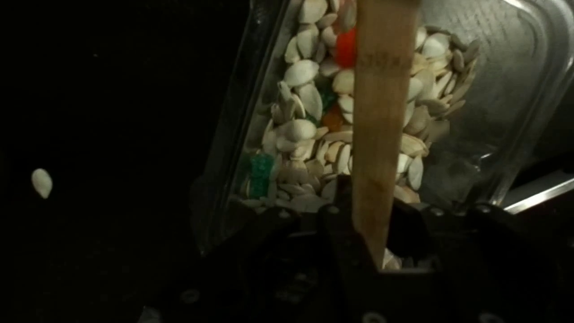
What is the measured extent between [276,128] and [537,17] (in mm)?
134

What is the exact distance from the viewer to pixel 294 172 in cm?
19.2

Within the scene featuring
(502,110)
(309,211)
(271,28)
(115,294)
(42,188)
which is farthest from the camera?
(115,294)

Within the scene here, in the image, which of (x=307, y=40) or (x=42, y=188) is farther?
(x=42, y=188)

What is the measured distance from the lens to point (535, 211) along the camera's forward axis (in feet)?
0.769

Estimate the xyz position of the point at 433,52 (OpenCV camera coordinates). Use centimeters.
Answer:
(8.0, -6.2, 18.4)

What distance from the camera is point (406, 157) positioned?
196 mm

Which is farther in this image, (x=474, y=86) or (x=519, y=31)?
(x=474, y=86)

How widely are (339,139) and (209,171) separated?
7.8 centimetres

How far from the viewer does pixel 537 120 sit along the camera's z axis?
15.1 centimetres

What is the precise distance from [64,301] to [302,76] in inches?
9.81

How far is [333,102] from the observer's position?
0.181 m

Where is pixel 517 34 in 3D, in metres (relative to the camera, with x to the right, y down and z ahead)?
(0.109, -0.061, 0.158)

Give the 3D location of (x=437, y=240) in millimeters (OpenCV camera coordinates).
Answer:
(45, 24, 100)

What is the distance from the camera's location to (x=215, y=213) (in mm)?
161

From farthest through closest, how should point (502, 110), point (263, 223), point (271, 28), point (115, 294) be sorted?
point (115, 294)
point (502, 110)
point (271, 28)
point (263, 223)

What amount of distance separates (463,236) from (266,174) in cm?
11.1

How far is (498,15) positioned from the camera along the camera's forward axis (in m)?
0.161

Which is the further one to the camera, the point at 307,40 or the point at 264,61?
the point at 307,40

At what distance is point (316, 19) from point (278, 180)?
90 millimetres

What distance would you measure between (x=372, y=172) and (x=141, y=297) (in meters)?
0.225

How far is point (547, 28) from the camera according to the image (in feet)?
0.481

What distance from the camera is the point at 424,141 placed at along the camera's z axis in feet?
0.644
